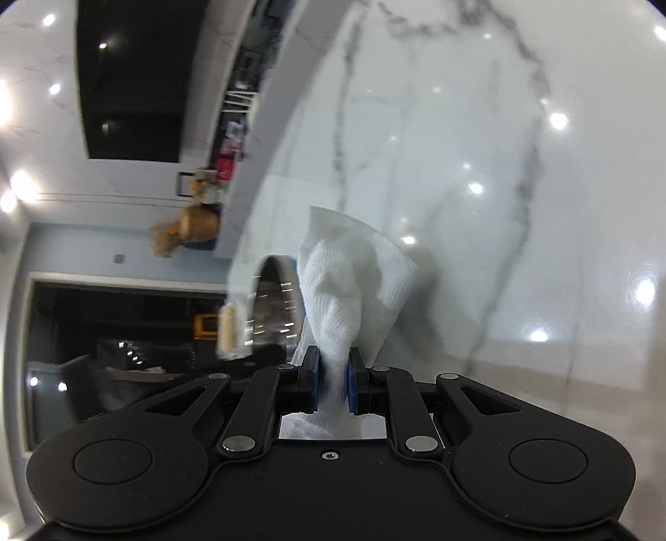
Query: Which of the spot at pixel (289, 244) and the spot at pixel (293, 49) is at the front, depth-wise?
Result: spot at pixel (289, 244)
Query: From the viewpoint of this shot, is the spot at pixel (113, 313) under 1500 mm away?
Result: No.
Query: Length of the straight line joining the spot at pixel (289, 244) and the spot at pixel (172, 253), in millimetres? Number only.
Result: 2630
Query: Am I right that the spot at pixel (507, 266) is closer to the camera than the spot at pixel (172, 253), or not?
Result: Yes.
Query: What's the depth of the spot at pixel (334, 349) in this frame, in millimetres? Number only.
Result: 123
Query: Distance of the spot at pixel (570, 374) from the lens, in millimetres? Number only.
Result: 93
